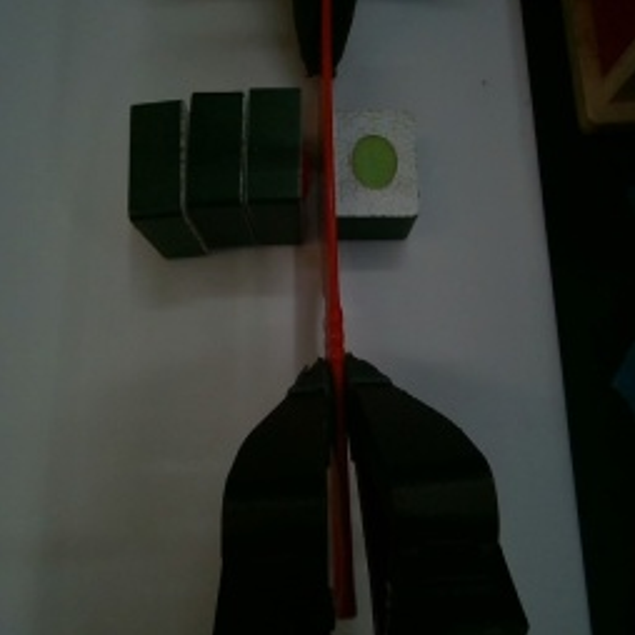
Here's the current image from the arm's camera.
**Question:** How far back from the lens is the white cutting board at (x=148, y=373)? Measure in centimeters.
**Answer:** I'd say 17.7 cm.

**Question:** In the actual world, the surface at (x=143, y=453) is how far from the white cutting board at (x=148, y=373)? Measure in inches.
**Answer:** I'd say 1.0 in.

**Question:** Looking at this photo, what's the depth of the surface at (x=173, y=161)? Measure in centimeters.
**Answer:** 14.1 cm.

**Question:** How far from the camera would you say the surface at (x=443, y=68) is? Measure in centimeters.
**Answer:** Maybe 20.1 cm.

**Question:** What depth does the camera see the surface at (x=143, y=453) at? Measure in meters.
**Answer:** Looks like 0.171 m.

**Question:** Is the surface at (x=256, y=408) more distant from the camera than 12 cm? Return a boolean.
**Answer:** true

